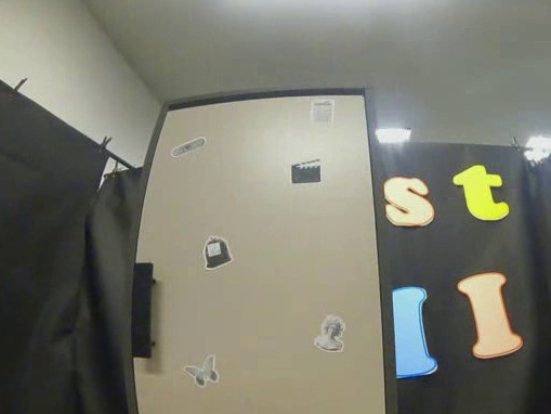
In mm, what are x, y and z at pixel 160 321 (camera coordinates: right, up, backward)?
(-176, -179, -469)

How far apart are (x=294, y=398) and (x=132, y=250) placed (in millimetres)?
355

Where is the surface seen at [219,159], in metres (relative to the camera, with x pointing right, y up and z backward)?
(-0.095, 0.091, -0.574)

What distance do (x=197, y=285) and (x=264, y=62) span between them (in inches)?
94.73

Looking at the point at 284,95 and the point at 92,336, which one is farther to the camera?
the point at 92,336

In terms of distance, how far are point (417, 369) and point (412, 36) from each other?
230.7 cm

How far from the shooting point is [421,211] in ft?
4.043

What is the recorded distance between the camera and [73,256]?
3.962 ft

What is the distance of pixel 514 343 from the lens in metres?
0.741

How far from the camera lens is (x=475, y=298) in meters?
0.953

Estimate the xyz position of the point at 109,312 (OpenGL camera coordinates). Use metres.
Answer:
(-0.614, -0.382, -1.100)

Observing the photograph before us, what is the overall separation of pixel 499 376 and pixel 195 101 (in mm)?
1138

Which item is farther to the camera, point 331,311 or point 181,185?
point 181,185

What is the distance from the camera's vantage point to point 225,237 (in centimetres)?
50.7

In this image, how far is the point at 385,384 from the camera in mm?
374

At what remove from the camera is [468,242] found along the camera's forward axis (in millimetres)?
1122

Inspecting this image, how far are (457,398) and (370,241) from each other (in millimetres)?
848

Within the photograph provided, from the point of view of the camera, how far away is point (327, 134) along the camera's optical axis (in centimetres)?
56.2

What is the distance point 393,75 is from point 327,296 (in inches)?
98.09

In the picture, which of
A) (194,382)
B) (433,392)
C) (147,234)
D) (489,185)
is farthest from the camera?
(489,185)

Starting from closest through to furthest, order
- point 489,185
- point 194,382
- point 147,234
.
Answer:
point 194,382, point 147,234, point 489,185

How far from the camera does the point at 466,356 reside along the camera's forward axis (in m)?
0.904

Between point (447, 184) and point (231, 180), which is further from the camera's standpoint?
point (447, 184)
